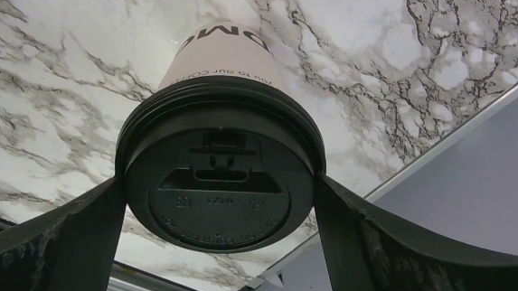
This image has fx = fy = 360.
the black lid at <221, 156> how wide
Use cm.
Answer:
Maybe 8.2 centimeters.
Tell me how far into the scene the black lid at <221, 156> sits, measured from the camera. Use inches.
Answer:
5.1 inches.
